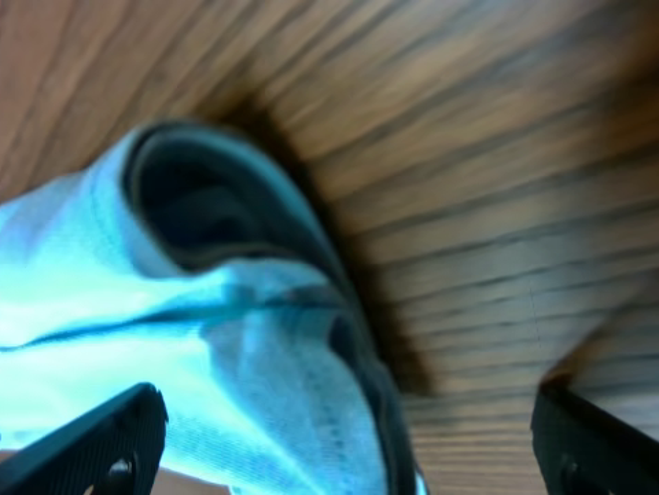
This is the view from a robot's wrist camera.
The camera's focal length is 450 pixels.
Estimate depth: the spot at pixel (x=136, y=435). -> 8.4cm
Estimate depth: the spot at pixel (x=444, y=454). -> 12.0cm
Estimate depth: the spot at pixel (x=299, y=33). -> 6.7cm
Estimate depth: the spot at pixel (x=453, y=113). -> 6.4cm
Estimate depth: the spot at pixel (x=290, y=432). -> 9.5cm
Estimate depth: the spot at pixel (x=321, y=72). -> 7.0cm
